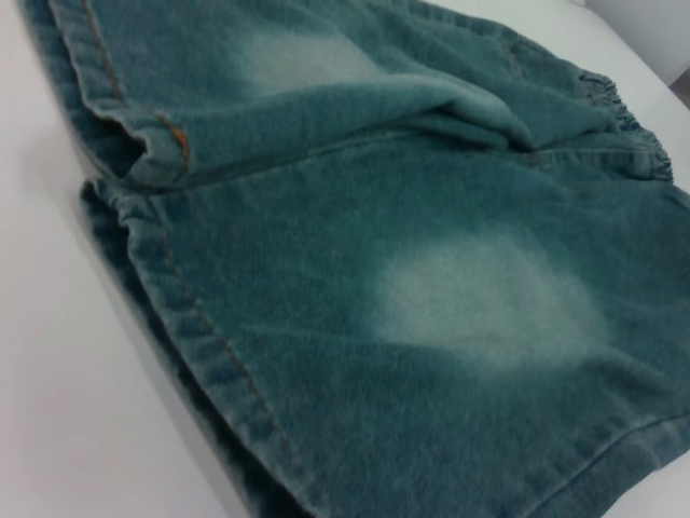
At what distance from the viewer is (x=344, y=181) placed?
0.989 feet

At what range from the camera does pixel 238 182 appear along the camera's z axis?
262 mm

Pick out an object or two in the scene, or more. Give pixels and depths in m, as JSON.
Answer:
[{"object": "hems", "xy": [184, 324], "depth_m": 0.211}]

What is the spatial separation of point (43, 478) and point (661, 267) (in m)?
0.378

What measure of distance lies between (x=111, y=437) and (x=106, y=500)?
0.017m

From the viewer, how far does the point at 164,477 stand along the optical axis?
179 millimetres

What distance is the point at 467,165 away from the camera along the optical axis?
14.56 inches

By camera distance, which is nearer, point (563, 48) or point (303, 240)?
point (303, 240)

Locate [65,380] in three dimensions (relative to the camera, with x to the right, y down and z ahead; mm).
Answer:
(-74, 32, 181)

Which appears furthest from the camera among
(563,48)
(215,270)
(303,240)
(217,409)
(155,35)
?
(563,48)

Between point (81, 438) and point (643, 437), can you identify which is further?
point (643, 437)

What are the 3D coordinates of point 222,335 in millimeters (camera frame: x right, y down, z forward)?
(-38, 24, 215)

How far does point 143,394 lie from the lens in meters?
0.191

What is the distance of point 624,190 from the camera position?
451 mm

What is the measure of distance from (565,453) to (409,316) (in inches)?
3.27

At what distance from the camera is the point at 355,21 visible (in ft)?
1.386

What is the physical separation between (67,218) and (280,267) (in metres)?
0.076

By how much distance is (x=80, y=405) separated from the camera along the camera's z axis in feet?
0.587
